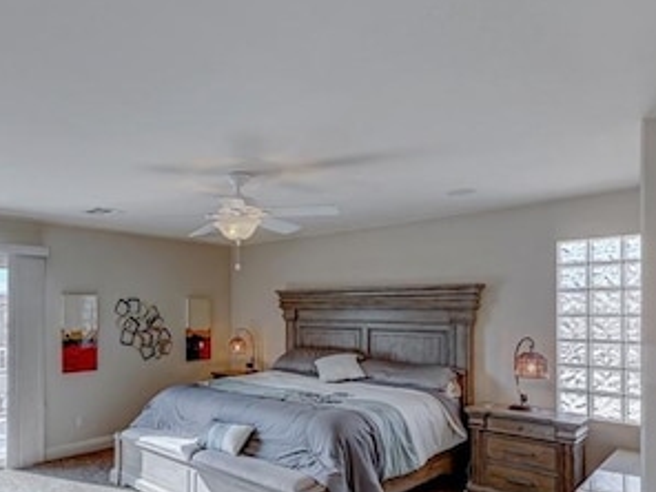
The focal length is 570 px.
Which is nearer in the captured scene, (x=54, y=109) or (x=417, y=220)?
(x=54, y=109)

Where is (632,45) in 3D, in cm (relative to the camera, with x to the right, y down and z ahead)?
(97, -65, 232)

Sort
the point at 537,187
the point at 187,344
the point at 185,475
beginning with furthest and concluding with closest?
the point at 187,344
the point at 537,187
the point at 185,475

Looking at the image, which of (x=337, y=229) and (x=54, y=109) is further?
(x=337, y=229)

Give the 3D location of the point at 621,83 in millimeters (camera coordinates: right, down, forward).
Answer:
(1083, -607, 2664)

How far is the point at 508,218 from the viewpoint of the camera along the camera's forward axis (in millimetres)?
5469

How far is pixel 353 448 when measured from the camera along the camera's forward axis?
3697 mm

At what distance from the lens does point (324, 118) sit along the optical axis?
9.17 feet

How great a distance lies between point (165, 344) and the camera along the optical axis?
249 inches

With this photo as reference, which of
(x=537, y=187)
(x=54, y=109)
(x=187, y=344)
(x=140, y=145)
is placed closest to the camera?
(x=54, y=109)

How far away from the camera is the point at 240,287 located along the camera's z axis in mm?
7341

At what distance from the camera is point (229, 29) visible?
1.89m

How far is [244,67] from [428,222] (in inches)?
157

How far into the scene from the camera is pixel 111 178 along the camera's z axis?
360cm

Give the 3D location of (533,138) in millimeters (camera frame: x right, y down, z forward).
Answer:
(989, -524, 3376)

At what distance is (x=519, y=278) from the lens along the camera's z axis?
5347 millimetres

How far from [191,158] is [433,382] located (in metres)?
3.10

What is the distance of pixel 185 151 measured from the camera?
3154 millimetres

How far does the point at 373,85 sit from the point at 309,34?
533 millimetres

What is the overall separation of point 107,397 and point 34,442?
0.95 m

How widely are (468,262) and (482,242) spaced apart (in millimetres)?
208

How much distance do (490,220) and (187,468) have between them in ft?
11.2

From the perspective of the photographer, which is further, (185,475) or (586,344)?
(586,344)
